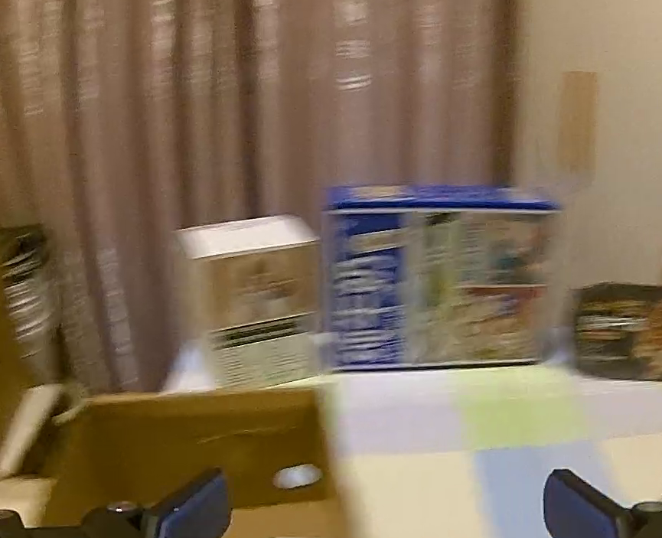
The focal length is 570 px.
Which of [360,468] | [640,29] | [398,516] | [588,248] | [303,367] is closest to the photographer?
[398,516]

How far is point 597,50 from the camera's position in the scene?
1027 millimetres

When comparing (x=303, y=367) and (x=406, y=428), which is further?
(x=303, y=367)

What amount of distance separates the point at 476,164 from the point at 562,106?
1.314 ft

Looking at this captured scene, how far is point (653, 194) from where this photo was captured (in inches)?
34.06

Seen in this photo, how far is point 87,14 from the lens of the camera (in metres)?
1.395

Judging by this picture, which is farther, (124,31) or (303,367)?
(124,31)

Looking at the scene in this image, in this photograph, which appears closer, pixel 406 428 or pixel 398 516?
pixel 398 516

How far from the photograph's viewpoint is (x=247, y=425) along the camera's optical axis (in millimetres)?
472

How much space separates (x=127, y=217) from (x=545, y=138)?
3.834ft

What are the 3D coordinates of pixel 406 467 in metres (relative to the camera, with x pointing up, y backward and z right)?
(-0.202, -0.558, 0.075)

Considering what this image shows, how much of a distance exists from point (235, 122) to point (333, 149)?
29.1cm

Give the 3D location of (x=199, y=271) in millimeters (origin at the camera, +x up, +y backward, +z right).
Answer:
(-1, -632, -148)

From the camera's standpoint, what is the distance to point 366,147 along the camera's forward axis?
1581 millimetres

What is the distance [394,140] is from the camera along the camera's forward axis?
157.1cm

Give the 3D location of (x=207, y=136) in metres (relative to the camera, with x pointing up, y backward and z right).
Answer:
(0.363, -1.508, -0.339)

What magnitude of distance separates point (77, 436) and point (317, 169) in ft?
4.221

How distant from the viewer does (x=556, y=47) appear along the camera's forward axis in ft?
4.027

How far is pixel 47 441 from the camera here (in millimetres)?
1299

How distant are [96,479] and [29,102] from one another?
1.398 meters

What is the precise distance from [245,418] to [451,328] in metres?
0.342

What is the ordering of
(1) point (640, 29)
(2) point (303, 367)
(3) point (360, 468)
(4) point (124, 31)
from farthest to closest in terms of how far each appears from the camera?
1. (4) point (124, 31)
2. (1) point (640, 29)
3. (2) point (303, 367)
4. (3) point (360, 468)

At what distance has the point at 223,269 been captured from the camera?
64.0 cm
